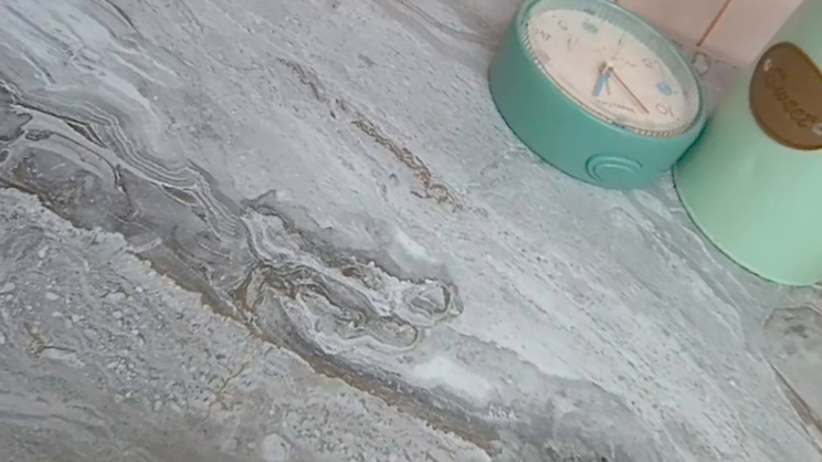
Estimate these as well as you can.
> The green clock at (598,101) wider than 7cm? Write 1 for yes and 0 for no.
1
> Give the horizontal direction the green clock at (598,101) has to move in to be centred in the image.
left
